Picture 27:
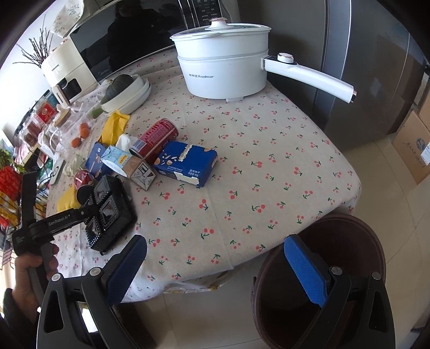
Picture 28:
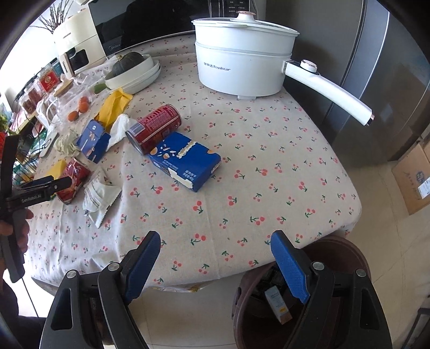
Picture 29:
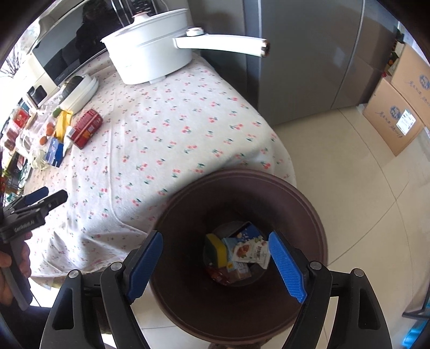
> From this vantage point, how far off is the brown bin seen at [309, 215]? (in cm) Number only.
20.3
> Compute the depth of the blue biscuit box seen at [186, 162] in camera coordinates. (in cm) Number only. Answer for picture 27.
24.4
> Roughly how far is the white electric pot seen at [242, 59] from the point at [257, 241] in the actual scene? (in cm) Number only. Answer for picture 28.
30.3
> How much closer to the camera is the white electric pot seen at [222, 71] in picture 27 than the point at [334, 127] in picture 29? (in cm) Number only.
28.8
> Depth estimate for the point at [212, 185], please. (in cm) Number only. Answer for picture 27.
24.5
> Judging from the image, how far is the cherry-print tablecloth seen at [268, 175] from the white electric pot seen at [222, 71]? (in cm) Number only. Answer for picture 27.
22.8
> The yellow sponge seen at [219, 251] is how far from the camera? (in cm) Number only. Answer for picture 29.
37.2
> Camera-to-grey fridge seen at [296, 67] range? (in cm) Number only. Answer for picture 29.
32.2
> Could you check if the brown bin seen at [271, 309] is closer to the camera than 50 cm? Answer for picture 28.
yes
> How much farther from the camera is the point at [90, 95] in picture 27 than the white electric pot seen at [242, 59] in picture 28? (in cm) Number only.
17.1
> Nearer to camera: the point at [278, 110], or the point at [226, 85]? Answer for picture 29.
point at [226, 85]
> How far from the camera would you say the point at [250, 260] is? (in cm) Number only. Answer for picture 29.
38.5
